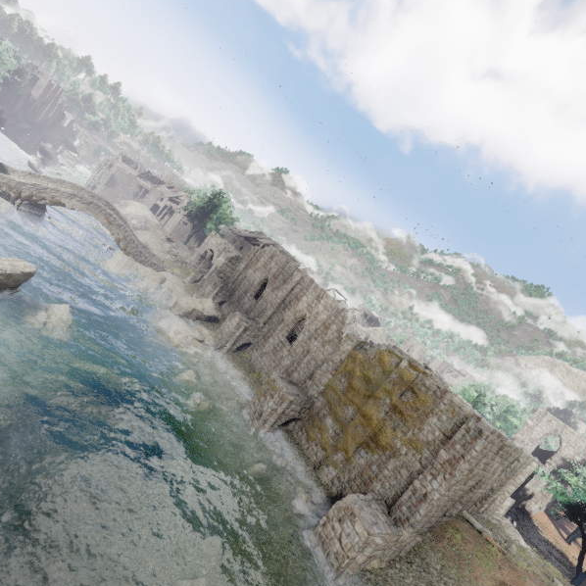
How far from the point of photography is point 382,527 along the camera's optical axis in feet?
48.5

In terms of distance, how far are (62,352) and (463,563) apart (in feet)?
84.8

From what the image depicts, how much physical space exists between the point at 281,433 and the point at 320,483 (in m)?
4.34

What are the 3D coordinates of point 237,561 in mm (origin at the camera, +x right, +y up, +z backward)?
(-2290, -11125, -13075)

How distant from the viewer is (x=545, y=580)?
19.0m

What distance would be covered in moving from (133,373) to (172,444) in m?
5.82

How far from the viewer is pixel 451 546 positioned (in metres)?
18.5

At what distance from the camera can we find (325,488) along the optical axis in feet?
64.2

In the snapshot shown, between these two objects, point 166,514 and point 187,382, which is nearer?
point 166,514

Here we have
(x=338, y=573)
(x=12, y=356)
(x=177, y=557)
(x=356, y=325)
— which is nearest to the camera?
(x=177, y=557)

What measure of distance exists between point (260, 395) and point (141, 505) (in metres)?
10.4

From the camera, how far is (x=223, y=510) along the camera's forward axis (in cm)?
1503

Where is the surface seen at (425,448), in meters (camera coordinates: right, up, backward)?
(7.39, -8.65, -17.34)

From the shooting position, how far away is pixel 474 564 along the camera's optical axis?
17843mm

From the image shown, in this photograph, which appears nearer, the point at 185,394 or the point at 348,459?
the point at 348,459

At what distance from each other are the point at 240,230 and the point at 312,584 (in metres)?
51.0

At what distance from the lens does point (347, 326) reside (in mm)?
52780

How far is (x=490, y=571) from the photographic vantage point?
17.5 m

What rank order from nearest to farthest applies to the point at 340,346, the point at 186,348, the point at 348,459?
1. the point at 348,459
2. the point at 340,346
3. the point at 186,348

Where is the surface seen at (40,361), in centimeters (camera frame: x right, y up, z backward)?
(-1324, -359, -1669)

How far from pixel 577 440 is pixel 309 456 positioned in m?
34.2

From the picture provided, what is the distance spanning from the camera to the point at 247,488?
55.7 feet

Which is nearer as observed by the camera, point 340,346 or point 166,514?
point 166,514
